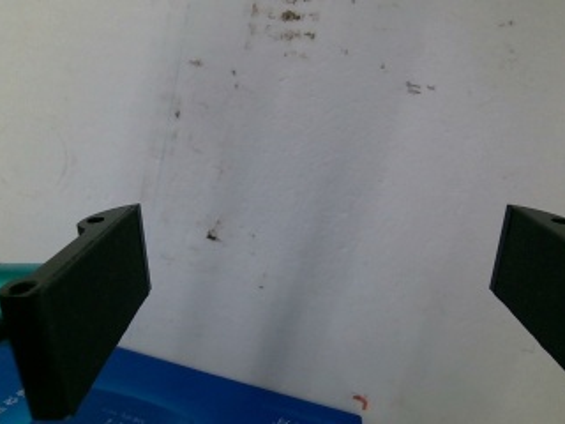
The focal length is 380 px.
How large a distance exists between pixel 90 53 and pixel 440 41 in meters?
0.20

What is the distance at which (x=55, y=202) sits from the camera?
0.799 feet

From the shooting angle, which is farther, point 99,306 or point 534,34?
point 534,34

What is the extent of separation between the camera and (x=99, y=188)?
23.9 centimetres

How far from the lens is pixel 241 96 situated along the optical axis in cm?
22.4

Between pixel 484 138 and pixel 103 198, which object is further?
pixel 103 198

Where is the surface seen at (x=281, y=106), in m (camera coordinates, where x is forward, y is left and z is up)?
(0.222, 0.000, 0.061)

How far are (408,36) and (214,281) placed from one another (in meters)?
0.18

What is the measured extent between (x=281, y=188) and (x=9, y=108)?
0.18m

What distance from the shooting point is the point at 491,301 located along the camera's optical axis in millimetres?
219

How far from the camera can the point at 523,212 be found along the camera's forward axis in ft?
0.30

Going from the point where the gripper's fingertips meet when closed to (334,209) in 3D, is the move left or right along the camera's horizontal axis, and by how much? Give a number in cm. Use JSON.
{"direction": "right", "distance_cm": 2.0}

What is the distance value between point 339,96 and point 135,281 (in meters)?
0.16

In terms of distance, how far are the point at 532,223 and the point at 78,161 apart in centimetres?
24.2

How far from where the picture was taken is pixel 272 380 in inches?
9.35

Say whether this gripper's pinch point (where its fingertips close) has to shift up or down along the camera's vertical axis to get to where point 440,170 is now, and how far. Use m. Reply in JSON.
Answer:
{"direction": "up", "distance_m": 0.031}

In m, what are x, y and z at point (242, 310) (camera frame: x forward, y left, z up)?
(0.236, 0.024, -0.060)

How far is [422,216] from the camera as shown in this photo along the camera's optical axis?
219mm

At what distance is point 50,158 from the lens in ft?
0.79

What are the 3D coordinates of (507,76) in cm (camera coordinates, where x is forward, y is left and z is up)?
(20.7, -12.3, 7.4)

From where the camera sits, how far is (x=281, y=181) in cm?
22.6

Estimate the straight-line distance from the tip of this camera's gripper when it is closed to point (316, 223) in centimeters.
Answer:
11.3

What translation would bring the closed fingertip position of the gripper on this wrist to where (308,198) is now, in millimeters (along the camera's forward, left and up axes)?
(112, -4, 15)

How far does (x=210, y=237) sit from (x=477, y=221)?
0.16 metres

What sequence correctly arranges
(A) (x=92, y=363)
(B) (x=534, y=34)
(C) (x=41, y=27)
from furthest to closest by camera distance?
(C) (x=41, y=27)
(B) (x=534, y=34)
(A) (x=92, y=363)

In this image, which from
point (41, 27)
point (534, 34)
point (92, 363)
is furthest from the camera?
point (41, 27)

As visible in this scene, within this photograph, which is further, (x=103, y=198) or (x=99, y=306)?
(x=103, y=198)
